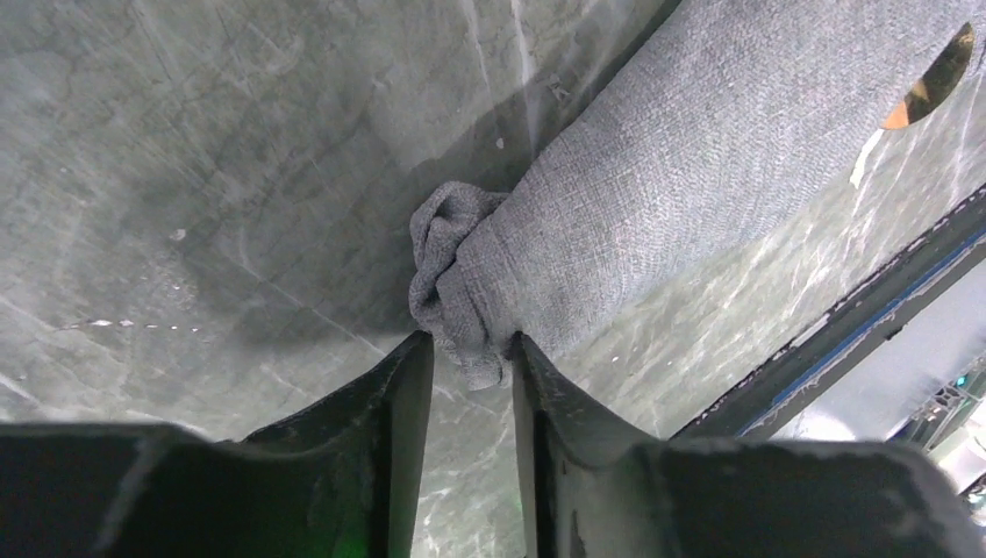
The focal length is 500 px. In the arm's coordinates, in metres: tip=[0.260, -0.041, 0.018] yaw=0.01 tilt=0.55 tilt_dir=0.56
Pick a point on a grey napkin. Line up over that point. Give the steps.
Grey napkin: pixel (751, 98)
Where the gripper would land: (471, 341)
Error right in the picture ≈ 0.070 m
Error up in the picture ≈ 0.067 m
Picture right, in the arm's axes = (cos(yaw), sin(yaw)) = (cos(0.01), sin(0.01)) = (1.000, 0.010)
Picture up, in the arm's axes = (-sin(yaw), cos(yaw)) = (-0.010, 1.000)
Move = error right * picture right + error up * picture up = 0.070 * (1.000, 0.010) + 0.067 * (-0.010, 1.000) = (0.069, 0.068) m
Goal = tip + move = (0.260, -0.041) + (0.069, 0.068) = (0.329, 0.027) m
Length of the move = sqrt(0.069^2 + 0.068^2) = 0.097 m
Lined up before moving (within 0.02 m)? 0.097 >= 0.02, so no
